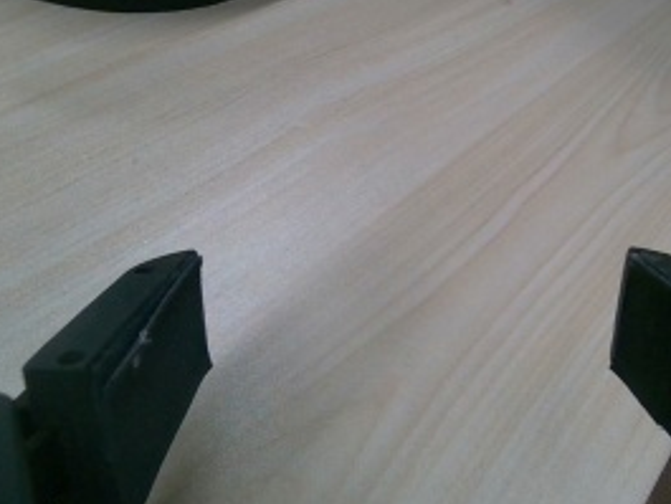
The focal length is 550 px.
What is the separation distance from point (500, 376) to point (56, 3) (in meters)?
0.170

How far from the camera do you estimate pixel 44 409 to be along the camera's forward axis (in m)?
0.066

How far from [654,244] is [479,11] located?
4.57 inches

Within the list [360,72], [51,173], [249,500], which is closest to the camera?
[249,500]

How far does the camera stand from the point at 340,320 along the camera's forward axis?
14.7cm

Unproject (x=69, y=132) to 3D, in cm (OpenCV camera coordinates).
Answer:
(-7.1, -3.2, 15.0)

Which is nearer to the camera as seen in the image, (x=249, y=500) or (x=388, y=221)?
(x=249, y=500)

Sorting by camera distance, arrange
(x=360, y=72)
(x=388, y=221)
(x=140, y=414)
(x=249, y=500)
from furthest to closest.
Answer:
(x=360, y=72) > (x=388, y=221) > (x=249, y=500) > (x=140, y=414)

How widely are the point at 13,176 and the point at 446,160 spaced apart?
0.413 ft

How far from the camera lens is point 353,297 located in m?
0.151

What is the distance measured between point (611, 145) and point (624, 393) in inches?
3.94

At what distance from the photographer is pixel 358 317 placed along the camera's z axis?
14.9cm

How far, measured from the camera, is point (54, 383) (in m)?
0.065

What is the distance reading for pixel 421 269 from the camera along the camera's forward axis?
161 mm

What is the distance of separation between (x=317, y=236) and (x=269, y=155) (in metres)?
0.029

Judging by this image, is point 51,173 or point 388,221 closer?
point 51,173

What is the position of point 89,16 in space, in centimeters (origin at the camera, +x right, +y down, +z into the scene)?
(-7.4, -7.1, 16.8)

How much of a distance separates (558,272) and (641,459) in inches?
2.32

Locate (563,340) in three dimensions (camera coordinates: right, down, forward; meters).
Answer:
(0.069, 0.027, 0.164)

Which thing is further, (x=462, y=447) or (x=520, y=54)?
(x=520, y=54)

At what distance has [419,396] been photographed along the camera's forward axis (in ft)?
0.472

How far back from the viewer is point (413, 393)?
5.66 inches

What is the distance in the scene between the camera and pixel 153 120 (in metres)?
0.159
